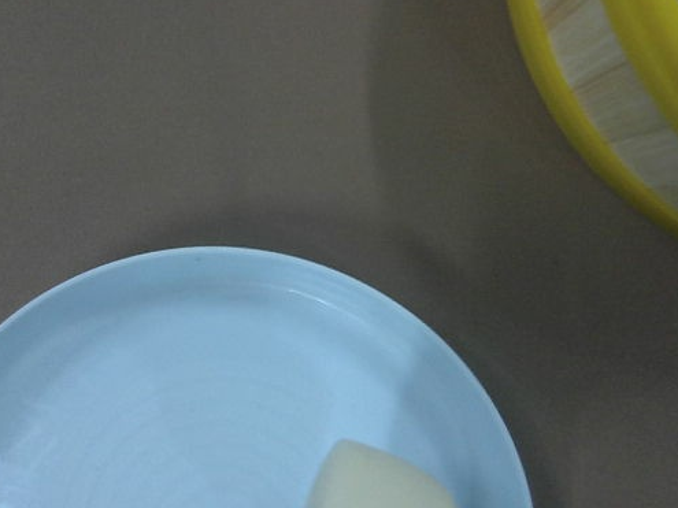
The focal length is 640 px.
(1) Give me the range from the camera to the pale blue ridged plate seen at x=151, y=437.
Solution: Depth: 19.7 centimeters.
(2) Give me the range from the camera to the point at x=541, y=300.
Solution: Depth: 20.1 centimeters.
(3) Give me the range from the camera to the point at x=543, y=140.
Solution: Depth: 19.8 centimeters.
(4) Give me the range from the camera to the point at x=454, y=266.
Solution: Depth: 20.0 centimeters.
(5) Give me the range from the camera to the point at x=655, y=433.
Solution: Depth: 20.3 centimeters.
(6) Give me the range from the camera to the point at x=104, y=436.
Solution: Depth: 19.6 centimeters.
